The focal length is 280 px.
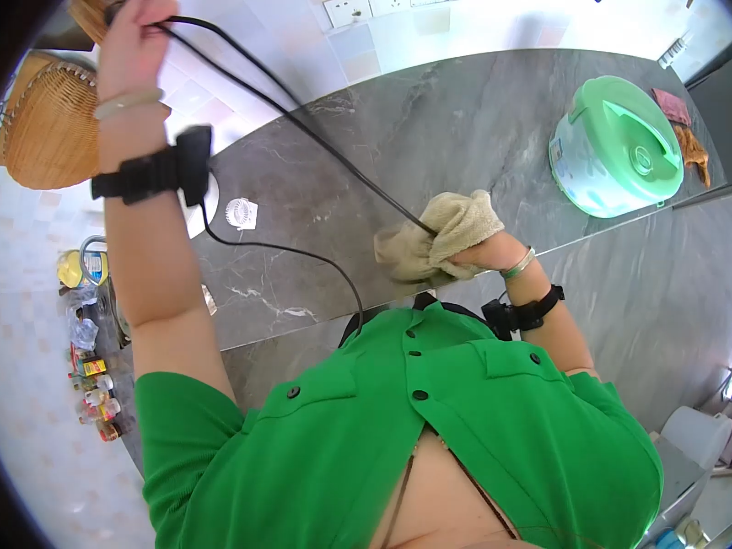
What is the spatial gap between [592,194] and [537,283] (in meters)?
0.343

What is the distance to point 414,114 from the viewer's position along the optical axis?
2.096 feet

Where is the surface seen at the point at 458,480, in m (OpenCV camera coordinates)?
(0.056, 0.133, 0.138)

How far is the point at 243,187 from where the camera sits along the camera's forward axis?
0.744 meters

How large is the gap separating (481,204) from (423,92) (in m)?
0.520

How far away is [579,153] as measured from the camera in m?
0.397

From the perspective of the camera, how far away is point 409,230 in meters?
0.355

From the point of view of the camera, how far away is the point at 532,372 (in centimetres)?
19.1

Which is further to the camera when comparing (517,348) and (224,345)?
(224,345)

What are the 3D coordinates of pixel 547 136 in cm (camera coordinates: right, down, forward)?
(47.0, -37.2, 56.5)

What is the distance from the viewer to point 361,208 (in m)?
0.663

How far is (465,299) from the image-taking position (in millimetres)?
1339

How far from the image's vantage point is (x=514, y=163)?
58.6 cm

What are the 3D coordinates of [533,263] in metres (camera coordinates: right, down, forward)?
(0.221, -0.015, 0.326)

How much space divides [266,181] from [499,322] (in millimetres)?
678

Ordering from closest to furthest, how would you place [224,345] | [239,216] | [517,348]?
[517,348] → [239,216] → [224,345]

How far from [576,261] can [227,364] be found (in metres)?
2.340

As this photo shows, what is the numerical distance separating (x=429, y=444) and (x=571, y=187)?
2.032 feet

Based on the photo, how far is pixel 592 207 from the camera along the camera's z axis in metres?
0.486

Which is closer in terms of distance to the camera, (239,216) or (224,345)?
(239,216)

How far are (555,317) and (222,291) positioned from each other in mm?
813

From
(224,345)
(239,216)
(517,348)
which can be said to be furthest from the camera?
(224,345)
